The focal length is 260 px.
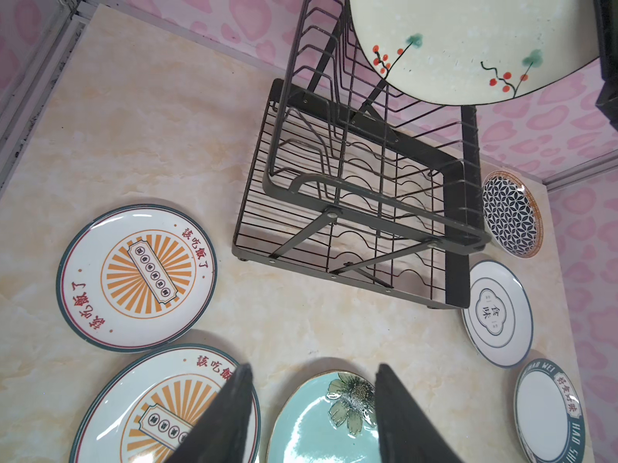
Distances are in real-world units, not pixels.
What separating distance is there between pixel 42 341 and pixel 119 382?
0.321ft

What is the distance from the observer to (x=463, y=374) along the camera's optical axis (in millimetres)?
486

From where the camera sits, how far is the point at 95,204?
35.7 centimetres

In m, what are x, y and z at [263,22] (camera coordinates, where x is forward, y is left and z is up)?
(0.468, 0.082, 0.354)

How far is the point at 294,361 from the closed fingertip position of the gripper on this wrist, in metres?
0.327

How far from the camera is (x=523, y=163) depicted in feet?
2.351

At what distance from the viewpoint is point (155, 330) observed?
337 millimetres

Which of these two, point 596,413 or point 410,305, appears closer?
point 410,305

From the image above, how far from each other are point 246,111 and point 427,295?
47.1 centimetres

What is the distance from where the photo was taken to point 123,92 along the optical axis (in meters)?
0.407

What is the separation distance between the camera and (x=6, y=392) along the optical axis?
28.6 cm

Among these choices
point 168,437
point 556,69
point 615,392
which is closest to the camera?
point 556,69

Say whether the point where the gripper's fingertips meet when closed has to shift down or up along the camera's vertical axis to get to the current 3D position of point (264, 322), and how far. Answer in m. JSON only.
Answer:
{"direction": "down", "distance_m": 0.079}

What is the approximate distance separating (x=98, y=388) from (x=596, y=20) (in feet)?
1.875

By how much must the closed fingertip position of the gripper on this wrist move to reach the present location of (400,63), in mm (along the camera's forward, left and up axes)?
(151, -87, 201)

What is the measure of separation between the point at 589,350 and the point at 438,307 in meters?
0.499

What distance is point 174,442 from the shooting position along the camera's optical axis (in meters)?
0.323

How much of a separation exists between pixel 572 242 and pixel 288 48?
866 millimetres

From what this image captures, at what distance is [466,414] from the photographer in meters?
0.467

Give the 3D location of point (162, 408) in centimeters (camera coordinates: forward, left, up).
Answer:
(32.7, 18.3, -20.8)

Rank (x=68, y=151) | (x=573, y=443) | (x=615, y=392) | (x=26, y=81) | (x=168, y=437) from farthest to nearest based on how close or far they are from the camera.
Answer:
(x=615, y=392) → (x=573, y=443) → (x=26, y=81) → (x=68, y=151) → (x=168, y=437)

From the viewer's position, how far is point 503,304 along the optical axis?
1.824 feet

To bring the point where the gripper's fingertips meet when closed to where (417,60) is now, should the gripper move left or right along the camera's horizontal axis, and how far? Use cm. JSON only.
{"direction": "right", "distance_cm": 10.1}

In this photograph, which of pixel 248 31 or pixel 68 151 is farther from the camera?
pixel 248 31

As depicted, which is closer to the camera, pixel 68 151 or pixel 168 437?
pixel 168 437

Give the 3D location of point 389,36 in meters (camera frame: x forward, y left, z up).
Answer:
(0.232, -0.073, 0.165)

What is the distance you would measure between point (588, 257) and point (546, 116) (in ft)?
1.229
